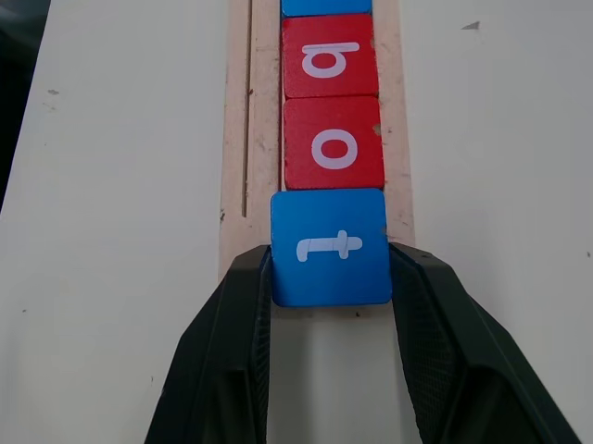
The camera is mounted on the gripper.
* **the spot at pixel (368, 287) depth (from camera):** 4 inches
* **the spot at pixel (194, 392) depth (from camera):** 2 inches
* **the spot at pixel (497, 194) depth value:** 5 inches
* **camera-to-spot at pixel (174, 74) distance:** 5 inches
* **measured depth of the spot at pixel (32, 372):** 5 inches
